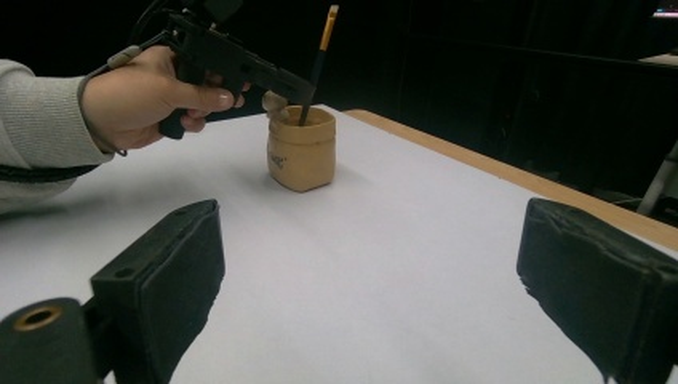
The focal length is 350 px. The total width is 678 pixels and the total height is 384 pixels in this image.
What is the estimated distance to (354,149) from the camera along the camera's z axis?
50.9 cm

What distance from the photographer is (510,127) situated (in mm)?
1538

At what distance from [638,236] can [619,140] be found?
1748 millimetres

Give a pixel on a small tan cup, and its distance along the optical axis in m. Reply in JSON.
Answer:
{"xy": [301, 149], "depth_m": 0.365}

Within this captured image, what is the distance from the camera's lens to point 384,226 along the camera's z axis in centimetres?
33.8

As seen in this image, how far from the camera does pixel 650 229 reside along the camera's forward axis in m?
0.384

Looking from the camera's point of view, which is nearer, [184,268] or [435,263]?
[184,268]

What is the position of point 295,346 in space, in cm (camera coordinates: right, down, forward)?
(-2.7, 9.6, 21.6)

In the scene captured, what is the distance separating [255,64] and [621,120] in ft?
6.639

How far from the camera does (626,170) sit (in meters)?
1.735

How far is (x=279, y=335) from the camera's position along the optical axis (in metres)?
0.223

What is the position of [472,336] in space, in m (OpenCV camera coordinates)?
(0.088, 0.096, 0.228)

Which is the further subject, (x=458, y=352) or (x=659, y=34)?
(x=659, y=34)

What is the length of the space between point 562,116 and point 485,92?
661 millimetres

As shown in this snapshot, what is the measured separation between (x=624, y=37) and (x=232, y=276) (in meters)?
2.085

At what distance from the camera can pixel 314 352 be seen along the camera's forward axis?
0.699 feet

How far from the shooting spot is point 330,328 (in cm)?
23.0
